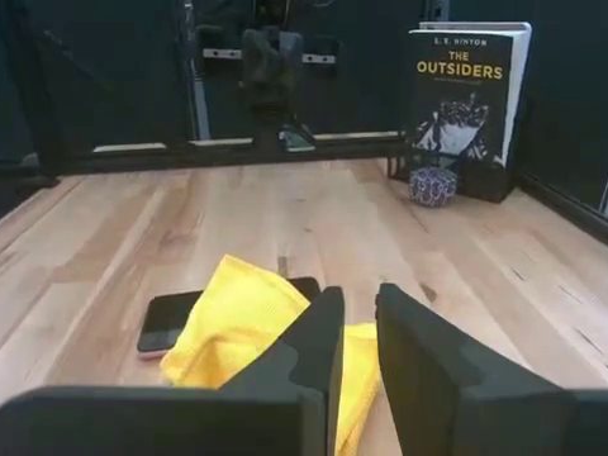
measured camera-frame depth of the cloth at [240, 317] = 11 inches.
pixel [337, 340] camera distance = 3 inches.
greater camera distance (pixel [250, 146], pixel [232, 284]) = Pixel [250, 146].
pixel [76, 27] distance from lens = 27 inches.
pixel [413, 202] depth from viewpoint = 22 inches.
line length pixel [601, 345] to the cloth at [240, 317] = 11 inches.
